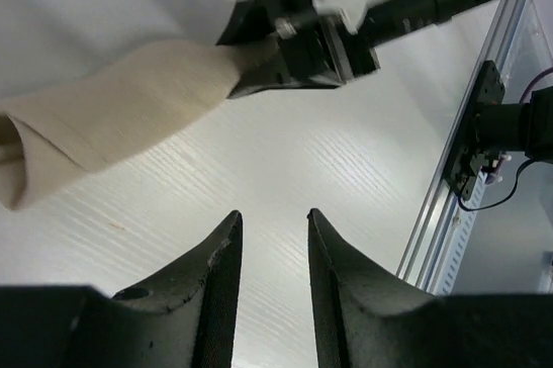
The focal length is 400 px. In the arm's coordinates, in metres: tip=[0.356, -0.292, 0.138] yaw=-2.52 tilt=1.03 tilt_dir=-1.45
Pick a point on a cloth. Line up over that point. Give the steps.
Cloth: at (25, 146)
Where the gripper would land: (146, 189)
Offset right in the image ≈ -0.067 m
Offset up in the image ≈ 0.027 m
Image right, in the arm's axes = (cos(yaw), sin(yaw)) = (cos(-2.52), sin(-2.52)) = (-0.813, -0.582)
Image up, in the arm's axes = (-sin(yaw), cos(yaw)) = (0.582, -0.813)
Move = offset right * image right + offset up * image up = -0.067 * (-0.813, -0.582) + 0.027 * (0.582, -0.813) = (0.070, 0.017) m
Goal = tip + move = (0.356, -0.292) + (0.070, 0.017) = (0.426, -0.275) m
Length of the move = sqrt(0.070^2 + 0.017^2) = 0.072 m
Lined up before the move (within 0.02 m)? 0.072 >= 0.02, so no
